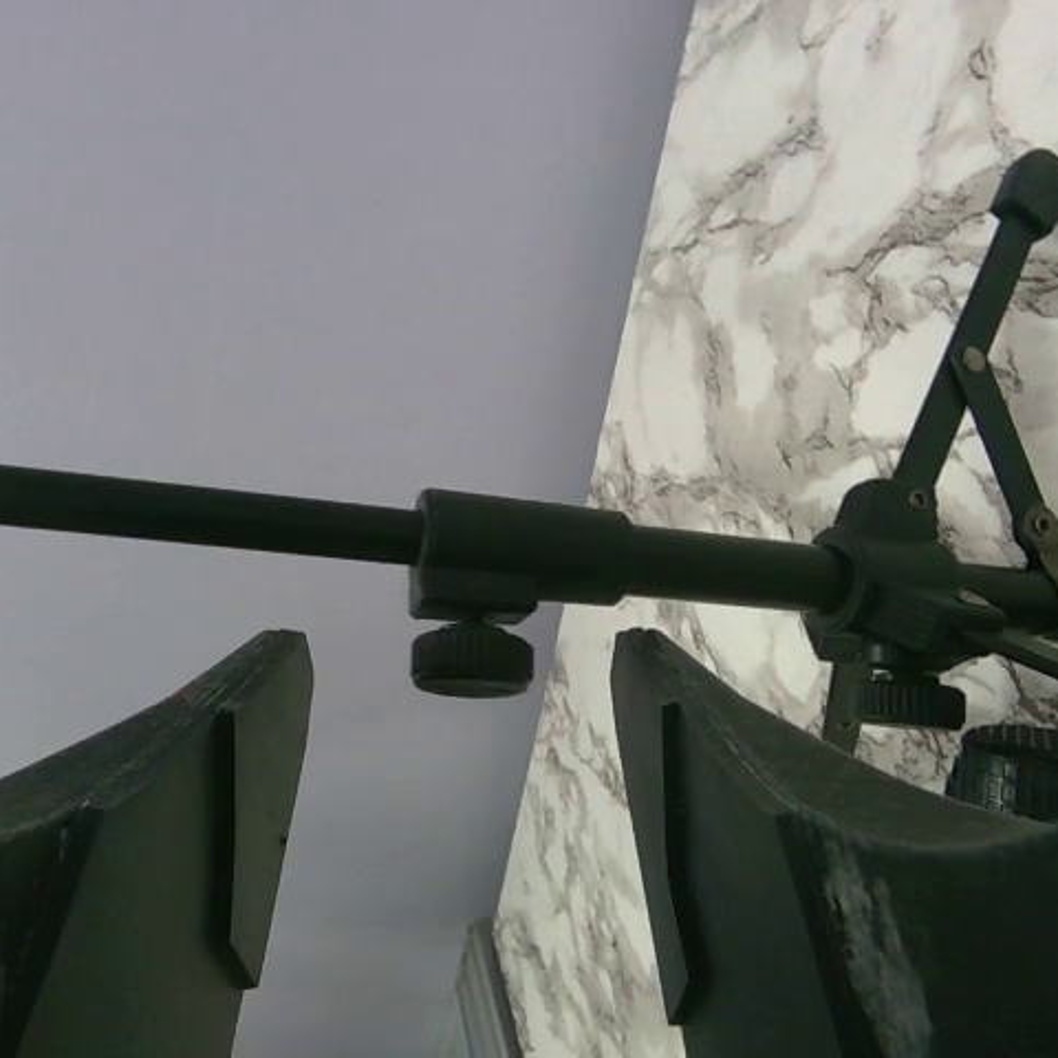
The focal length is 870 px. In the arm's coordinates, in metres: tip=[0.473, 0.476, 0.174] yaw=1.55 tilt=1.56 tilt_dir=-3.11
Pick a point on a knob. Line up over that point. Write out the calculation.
Knob: pixel (470, 660)
Where the gripper would land: (488, 651)
Offset right in the picture ≈ -0.002 m
Offset up in the picture ≈ -0.001 m
Picture right, in the arm's axes = (cos(yaw), sin(yaw)) = (cos(1.55), sin(1.55)) = (0.021, 1.000)
Picture up, in the arm's axes = (-sin(yaw), cos(yaw)) = (-1.000, 0.021)
Move = offset right · picture right + offset up · picture up = -0.002 · (0.021, 1.000) + (-0.001) · (-1.000, 0.021) = (0.001, -0.002) m
Target = tip + move = (0.473, 0.476) + (0.001, -0.002) = (0.474, 0.474) m
Distance to move = √(0.001² + (-0.002)²) = 0.002 m
Lined up already (within 0.02 m)? 0.002 < 0.02, so yes
